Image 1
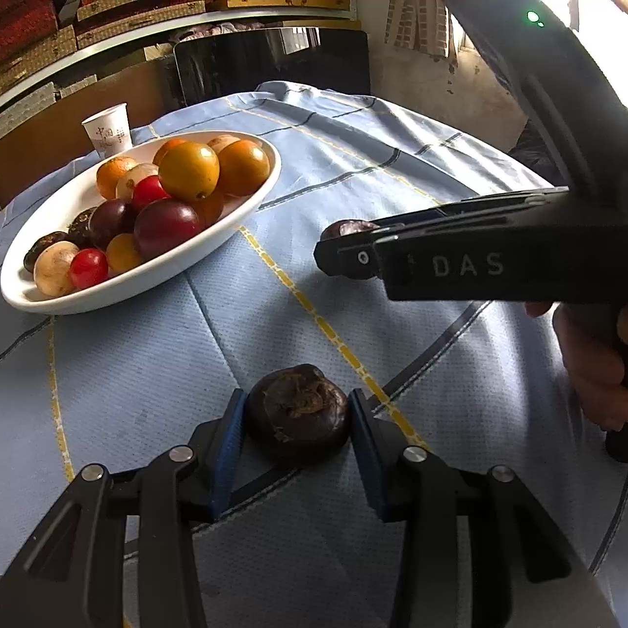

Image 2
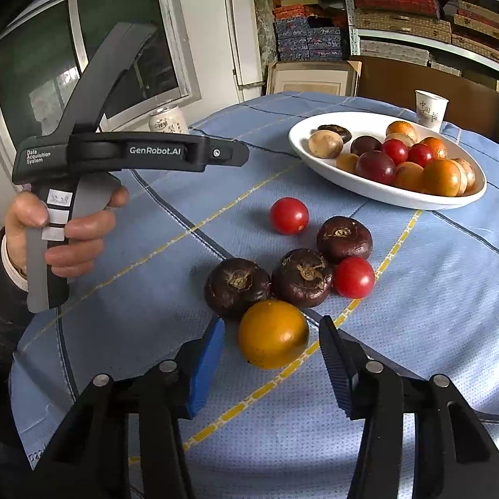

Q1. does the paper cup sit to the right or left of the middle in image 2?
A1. Right.

